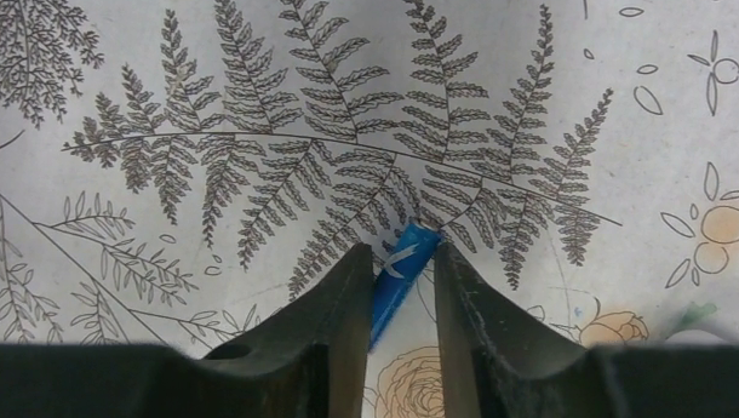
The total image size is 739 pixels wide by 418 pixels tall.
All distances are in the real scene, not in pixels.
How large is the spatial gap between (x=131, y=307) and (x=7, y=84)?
3.01 inches

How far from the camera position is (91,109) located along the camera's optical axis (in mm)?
159

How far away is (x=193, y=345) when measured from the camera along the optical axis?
0.17 m

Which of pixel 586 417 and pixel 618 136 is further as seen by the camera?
pixel 618 136

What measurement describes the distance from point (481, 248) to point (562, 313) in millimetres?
31

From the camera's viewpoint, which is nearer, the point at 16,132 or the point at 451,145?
the point at 451,145

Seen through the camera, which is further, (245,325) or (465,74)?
(245,325)

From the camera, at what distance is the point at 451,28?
137mm

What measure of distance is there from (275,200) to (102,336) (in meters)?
0.08

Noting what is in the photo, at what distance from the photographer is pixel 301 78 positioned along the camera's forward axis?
147mm

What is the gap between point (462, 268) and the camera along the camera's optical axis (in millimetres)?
118

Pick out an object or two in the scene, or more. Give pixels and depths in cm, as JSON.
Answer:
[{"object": "fern-and-flower tablecloth", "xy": [675, 40], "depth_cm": 12.9}]

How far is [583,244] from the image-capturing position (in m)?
0.14

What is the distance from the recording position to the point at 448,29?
0.14 metres

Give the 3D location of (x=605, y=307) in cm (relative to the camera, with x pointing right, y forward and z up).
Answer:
(6.8, 14.8, -2.8)

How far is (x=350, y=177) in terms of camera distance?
151 mm

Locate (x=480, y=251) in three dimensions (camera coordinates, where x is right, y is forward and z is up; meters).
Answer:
(0.032, 0.150, -0.012)
